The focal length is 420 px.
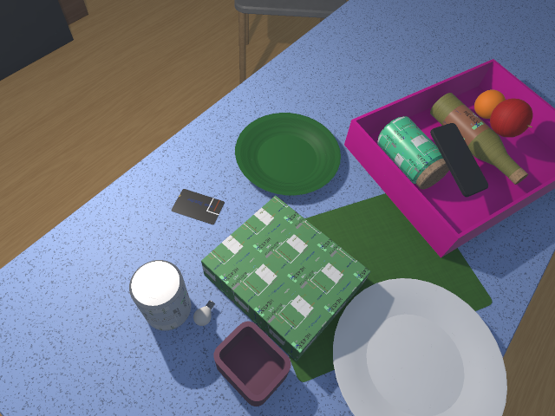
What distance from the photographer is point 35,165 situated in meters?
1.72

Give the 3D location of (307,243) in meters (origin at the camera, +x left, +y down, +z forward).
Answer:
(-0.049, 0.059, 0.693)

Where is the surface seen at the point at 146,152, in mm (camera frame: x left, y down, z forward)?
(553, -237, 1791)

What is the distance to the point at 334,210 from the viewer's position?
2.631 feet

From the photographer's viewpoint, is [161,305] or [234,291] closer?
[161,305]

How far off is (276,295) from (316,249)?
0.10 metres

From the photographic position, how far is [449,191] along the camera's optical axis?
83.9 cm

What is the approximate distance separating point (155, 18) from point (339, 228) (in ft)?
6.50

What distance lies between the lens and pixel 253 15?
2.34m

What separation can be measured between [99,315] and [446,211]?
0.65 meters

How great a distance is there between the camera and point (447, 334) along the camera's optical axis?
2.245ft

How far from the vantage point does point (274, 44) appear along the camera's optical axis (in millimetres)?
2216

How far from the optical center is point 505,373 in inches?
25.17

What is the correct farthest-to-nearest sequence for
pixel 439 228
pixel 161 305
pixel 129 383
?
pixel 439 228
pixel 129 383
pixel 161 305

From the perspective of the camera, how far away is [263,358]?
0.65 meters

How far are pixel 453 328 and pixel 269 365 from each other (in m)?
0.30

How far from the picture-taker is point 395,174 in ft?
2.54

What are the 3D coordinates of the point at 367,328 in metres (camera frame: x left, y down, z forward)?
(-0.144, 0.194, 0.678)

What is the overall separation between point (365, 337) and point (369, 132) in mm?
433

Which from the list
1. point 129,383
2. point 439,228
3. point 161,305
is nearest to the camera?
point 161,305

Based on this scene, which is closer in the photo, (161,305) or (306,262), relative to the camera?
(161,305)

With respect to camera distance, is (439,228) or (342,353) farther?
(439,228)

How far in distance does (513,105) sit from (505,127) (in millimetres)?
44
